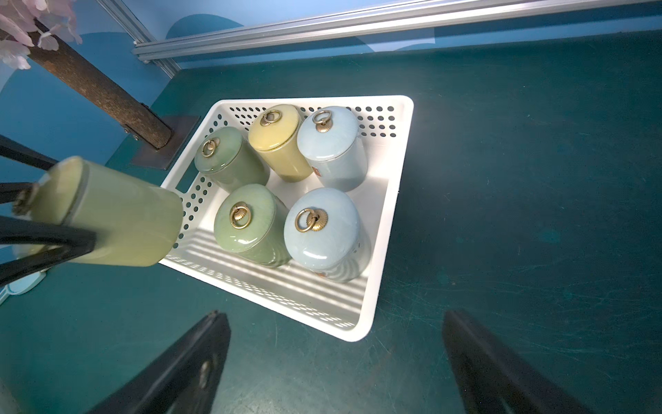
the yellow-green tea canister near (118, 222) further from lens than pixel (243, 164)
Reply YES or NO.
NO
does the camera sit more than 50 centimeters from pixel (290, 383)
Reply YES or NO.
NO
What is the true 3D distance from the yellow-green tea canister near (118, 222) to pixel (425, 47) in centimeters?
approx. 51.2 centimeters
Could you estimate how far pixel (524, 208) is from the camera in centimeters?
approx. 26.8 centimeters
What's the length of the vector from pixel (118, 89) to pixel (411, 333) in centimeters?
approx. 60.8 centimeters
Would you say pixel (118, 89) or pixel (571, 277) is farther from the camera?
pixel (118, 89)
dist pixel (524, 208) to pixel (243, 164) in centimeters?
approx. 36.6 centimeters
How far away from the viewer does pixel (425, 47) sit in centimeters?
approx. 43.3 centimeters
